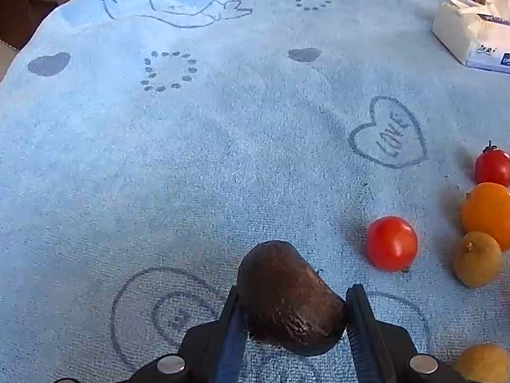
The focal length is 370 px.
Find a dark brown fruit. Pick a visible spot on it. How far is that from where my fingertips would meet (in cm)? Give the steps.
Where the fingertips would meet: at (296, 297), depth ≈ 13.1 cm
Dark brown fruit: at (289, 307), depth ≈ 10.0 cm
Forward = object depth - fingertip depth = 10.0 - 13.1 = -3.1 cm
Right of the fingertips ≈ -0.2 cm
Down from the fingertips ≈ -0.5 cm
Distance = √(forward² + right² + down²) = √((-3.1)² + (-0.2)² + (-0.5)²) = 3.1 cm
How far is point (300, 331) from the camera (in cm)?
9.8
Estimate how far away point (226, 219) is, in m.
0.193
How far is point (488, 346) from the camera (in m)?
0.135
